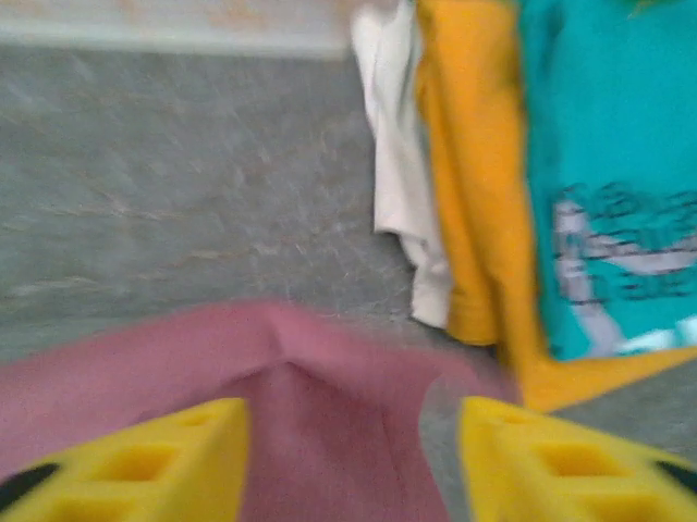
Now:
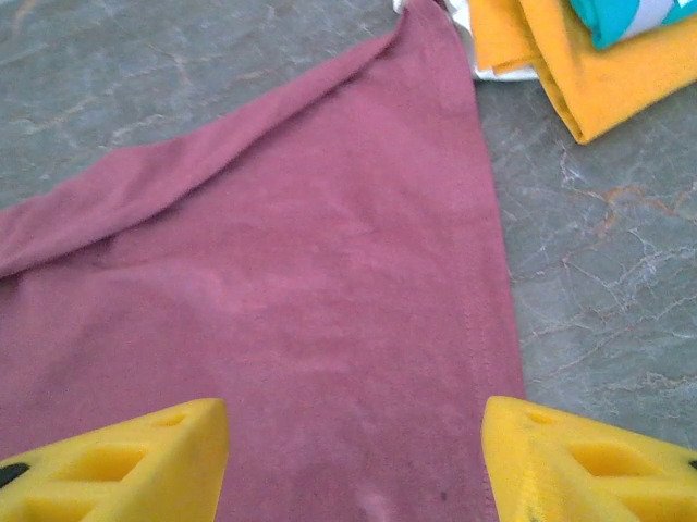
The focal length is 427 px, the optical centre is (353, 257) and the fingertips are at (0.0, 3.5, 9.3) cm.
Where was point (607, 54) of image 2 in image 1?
[560, 364]
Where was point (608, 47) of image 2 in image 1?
[562, 358]
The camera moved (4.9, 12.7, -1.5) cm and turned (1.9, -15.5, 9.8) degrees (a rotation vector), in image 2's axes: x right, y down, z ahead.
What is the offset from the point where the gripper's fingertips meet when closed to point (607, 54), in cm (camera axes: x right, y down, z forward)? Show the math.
Match in image 1: (560, 364)
Lens distortion: small
With the camera's turn undone = (560, 364) rotated by (-1.9, 15.5, -9.8) degrees = (753, 347)
Shift in y = 347 - 54 = 293 px
Pixels from centre = 347 - 257 = 90 px
Depth = (focal length * move down - pixels from centre * move ahead) / shift = (427 * 12.7 - 90 * (-1.5)) / 293 = (5422.9 - (-135)) / 293 = 5557.9 / 293 = 19.0 cm
Right of the camera: about 11.5 cm
Down from the camera: about -9.1 cm
Offset = (right, down, depth) - fingertips = (11.5, -9.1, 19.0) - (0.0, 3.5, 9.3) = (11.5, -12.6, 9.7) cm
Between the fingers? no
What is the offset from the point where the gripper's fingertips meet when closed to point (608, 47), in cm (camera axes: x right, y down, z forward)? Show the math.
Match in image 1: (562, 358)
Lens distortion: small
With the camera's turn undone = (562, 358) rotated by (-1.9, 15.5, -9.8) degrees = (754, 339)
Shift in y = 339 - 47 = 292 px
Pixels from centre = 339 - 257 = 82 px
Depth = (focal length * move down - pixels from centre * move ahead) / shift = (427 * 12.7 - 82 * (-1.5)) / 292 = (5422.9 - (-123)) / 292 = 5545.9 / 292 = 19.0 cm
Right of the camera: about 11.5 cm
Down from the camera: about -9.5 cm
Offset = (right, down, depth) - fingertips = (11.5, -9.5, 19.0) - (0.0, 3.5, 9.3) = (11.5, -13.0, 9.7) cm
Between the fingers? no
